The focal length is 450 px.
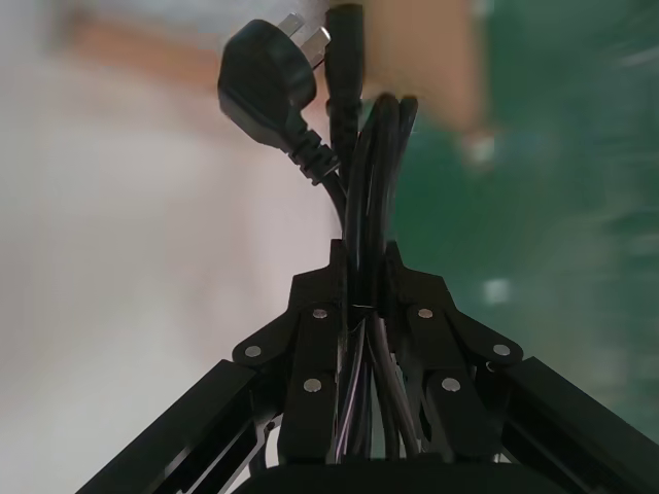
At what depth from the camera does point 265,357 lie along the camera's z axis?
0.097 metres

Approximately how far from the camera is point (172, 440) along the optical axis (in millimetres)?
76

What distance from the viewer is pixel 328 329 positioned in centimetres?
10.3

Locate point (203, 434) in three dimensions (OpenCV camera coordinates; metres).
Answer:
(-0.022, 0.033, 0.079)

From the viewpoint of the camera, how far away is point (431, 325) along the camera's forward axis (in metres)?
0.105

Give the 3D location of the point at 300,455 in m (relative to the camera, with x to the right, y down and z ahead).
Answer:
(-0.005, 0.033, 0.071)

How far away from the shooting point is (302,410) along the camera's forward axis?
0.080 m

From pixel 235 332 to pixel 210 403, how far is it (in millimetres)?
249

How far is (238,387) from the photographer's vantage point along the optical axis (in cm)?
8.9

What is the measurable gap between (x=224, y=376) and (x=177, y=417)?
0.013 meters

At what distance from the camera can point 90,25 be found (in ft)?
0.873

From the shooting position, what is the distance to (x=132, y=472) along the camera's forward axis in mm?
70

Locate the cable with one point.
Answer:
(370, 154)
